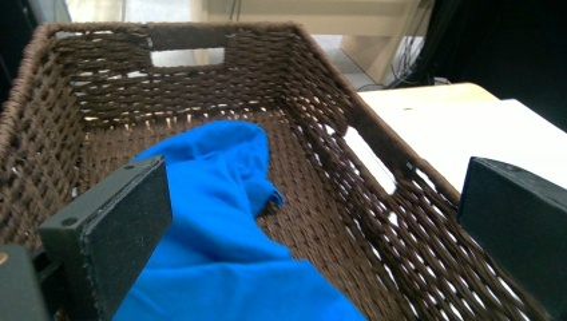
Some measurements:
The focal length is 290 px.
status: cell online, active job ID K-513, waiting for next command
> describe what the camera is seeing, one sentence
A brown woven basket with a bright blue cloth lying inside it, with dark gripper fingers at the left and right edges and a pale surface beside the basket.
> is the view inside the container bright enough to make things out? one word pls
Yes
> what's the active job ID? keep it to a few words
K-513
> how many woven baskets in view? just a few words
One basket
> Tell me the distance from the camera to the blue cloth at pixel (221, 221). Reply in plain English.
0.225 meters, roughly.
